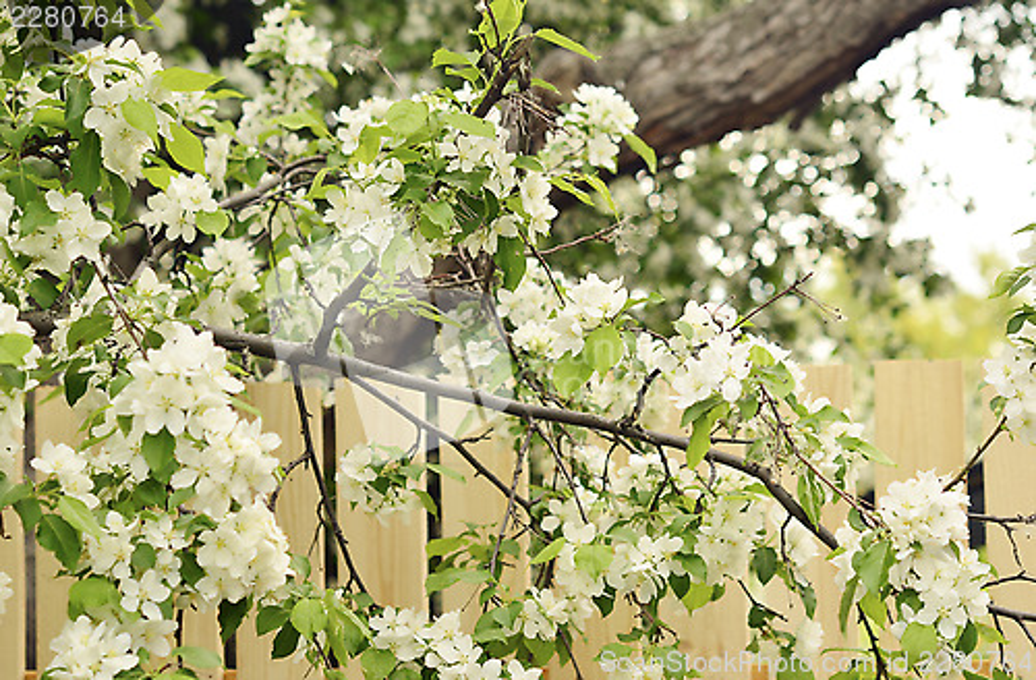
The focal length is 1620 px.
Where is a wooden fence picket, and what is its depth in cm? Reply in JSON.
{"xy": [831, 515], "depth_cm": 187.5}
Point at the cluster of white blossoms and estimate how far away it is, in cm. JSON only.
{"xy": [199, 455], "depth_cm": 121.7}
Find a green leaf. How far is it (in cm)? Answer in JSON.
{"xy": [187, 79], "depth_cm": 126.5}
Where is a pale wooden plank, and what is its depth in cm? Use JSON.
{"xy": [918, 421], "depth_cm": 189.4}
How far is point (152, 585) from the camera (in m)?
1.283
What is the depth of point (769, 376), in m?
1.337
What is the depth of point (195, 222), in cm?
153.6
